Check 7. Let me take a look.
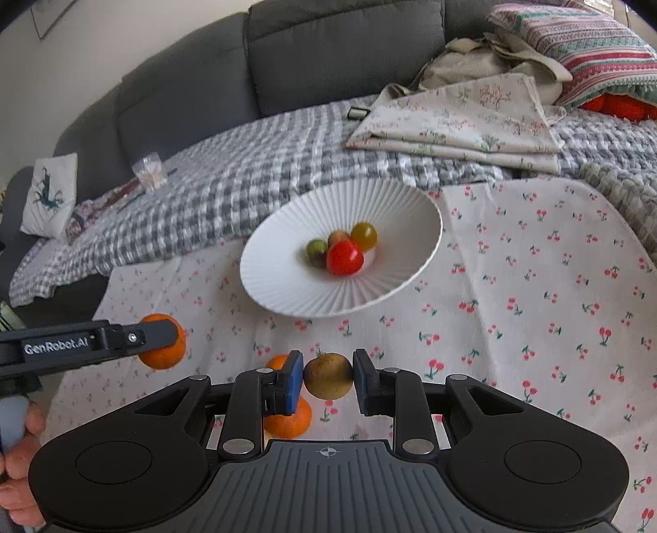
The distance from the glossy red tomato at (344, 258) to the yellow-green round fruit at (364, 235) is 1.5 inches.
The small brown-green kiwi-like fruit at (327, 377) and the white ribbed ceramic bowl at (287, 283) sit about 7.8 inches from each other.
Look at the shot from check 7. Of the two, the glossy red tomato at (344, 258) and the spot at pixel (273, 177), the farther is the spot at pixel (273, 177).
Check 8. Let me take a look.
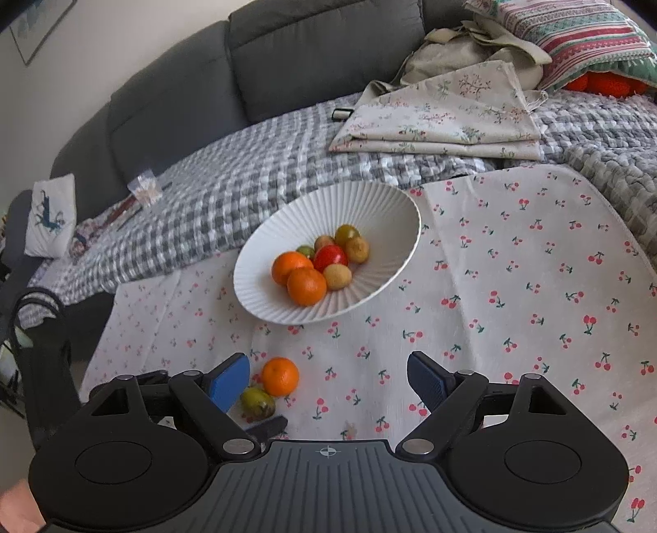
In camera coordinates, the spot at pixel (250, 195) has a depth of 17.4 inches.
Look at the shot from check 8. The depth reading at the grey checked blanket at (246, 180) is 18.3 inches.
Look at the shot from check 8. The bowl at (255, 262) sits 14.2 inches from the camera.
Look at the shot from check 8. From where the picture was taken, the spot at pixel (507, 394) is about 3.0 inches away.
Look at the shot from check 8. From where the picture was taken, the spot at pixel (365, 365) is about 10.0 inches away.
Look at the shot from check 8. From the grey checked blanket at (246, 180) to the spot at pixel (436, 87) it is 14.5 inches.
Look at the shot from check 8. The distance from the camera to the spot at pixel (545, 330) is 8.0 inches.
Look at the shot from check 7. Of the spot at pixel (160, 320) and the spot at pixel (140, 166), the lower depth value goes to the spot at pixel (160, 320).
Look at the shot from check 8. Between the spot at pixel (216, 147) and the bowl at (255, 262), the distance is 23.3 inches.
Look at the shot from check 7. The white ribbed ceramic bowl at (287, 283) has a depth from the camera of 12.3 inches.
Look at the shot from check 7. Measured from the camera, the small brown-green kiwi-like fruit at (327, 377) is 4.9 inches away.
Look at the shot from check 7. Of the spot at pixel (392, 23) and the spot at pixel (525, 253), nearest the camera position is the spot at pixel (525, 253).
